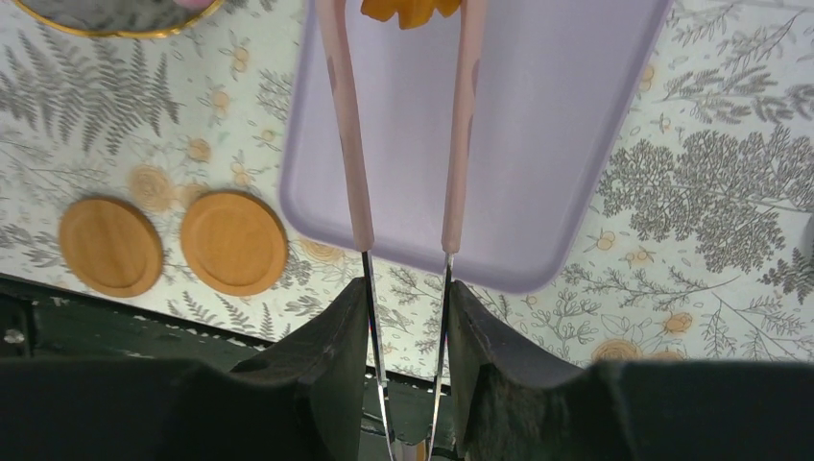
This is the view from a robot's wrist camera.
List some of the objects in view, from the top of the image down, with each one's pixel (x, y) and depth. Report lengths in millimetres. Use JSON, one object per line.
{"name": "light purple tray", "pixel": [558, 80], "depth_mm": 278}
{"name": "round wooden coaster", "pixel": [233, 242], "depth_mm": 334}
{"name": "round wooden coaster", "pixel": [108, 245], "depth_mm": 346}

